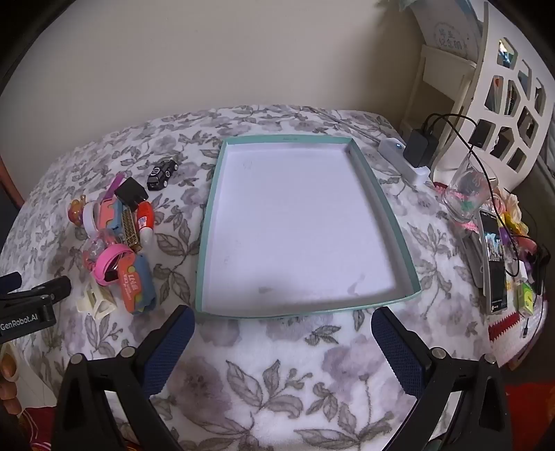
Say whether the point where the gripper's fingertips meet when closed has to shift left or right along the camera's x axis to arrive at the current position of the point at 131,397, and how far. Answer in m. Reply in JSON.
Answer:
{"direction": "left", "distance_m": 0.046}

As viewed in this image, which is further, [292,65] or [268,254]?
[292,65]

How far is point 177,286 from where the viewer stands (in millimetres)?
216

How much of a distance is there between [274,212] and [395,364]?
227 mm

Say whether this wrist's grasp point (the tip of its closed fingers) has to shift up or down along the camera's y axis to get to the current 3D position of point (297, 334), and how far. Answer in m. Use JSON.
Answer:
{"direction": "down", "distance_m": 0.051}

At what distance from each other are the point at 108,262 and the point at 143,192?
145mm

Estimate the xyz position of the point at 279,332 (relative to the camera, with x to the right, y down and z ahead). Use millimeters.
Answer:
(-2, 85, 195)

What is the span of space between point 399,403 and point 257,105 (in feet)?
2.102

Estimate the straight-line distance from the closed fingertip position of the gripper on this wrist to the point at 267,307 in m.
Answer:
0.083

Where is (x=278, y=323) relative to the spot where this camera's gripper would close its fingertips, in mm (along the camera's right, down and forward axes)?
(-4, 41, 70)

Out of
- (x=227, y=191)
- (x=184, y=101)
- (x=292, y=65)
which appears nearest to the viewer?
(x=227, y=191)

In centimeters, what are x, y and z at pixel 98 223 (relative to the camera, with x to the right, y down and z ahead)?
(-27.5, -3.1, 23.3)

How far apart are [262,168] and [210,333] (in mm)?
247

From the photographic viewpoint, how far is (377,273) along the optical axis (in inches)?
8.97

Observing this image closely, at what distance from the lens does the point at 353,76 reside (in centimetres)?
41.6

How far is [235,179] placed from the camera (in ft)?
0.998

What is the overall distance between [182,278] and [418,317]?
0.275 m

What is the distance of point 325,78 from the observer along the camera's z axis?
16.93 inches

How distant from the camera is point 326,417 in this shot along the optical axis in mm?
146

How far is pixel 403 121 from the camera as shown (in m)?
0.489

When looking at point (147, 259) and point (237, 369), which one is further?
point (147, 259)

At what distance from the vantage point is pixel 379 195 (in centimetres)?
27.6

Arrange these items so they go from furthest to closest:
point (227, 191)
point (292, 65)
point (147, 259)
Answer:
point (292, 65)
point (227, 191)
point (147, 259)

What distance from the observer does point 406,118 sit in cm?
48.4

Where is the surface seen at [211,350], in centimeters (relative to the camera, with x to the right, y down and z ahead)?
(-6.8, 10.3, 18.1)

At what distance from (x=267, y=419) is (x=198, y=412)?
0.065 meters

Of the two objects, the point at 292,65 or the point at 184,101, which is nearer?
the point at 292,65
